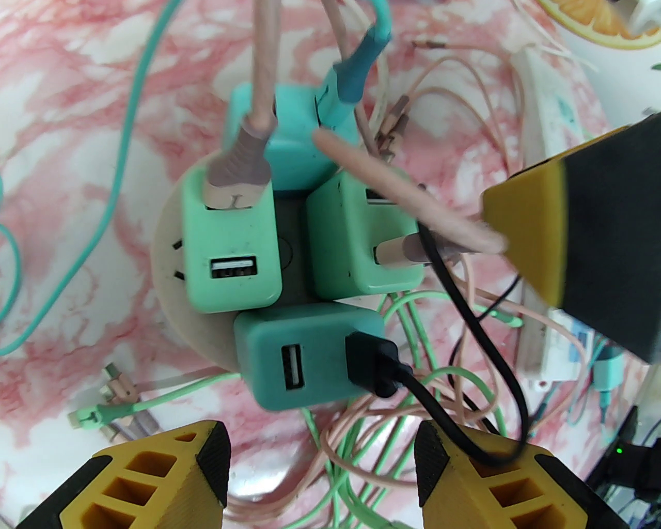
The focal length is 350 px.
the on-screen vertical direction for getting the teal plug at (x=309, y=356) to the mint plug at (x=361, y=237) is up
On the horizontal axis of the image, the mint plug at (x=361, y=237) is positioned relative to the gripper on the right.
